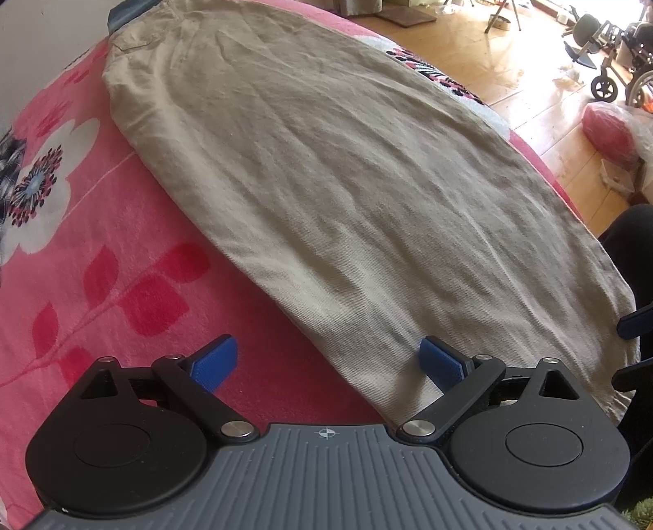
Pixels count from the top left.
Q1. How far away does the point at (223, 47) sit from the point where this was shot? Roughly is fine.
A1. 263 millimeters

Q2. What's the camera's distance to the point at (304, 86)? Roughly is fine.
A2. 218 millimeters

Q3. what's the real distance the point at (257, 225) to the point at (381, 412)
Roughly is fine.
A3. 128 millimeters

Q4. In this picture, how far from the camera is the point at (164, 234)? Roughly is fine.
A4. 196 millimeters

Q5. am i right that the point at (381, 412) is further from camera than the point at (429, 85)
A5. no

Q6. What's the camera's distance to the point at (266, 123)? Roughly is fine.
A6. 209 millimeters

